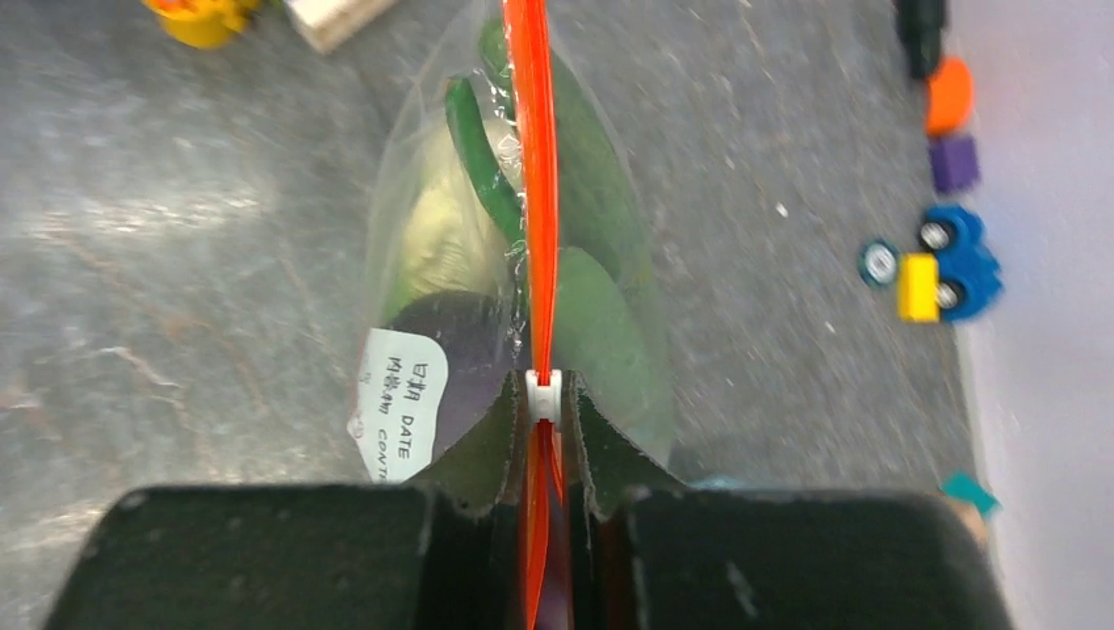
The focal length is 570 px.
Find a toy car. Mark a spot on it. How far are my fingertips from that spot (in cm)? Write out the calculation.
Where the fingertips would meet: at (548, 380), depth ≈ 15.0 cm
Toy car: at (949, 235), depth ≈ 44.3 cm
Ahead = object depth - fingertip depth = 44.3 - 15.0 = 29.3 cm
Right of the fingertips ≈ 31.2 cm
Down from the fingertips ≈ -8.1 cm
Total distance = √(ahead² + right² + down²) = √(29.3² + 31.2² + (-8.1)²) = 43.6 cm
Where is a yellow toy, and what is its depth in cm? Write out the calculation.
Location: (918, 276)
Edges: (918, 253), (918, 322)
Span in pixels = 322 - 253 = 69 px
Physical span ≈ 5.4 cm
Depth = focal length · physical span / span in pixels = 570 · 5.4 / 69 = 44.6 cm
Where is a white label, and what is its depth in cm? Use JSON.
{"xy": [403, 366], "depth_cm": 17.4}
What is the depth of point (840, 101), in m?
0.44
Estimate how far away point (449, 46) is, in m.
0.35
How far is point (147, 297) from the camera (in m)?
0.32
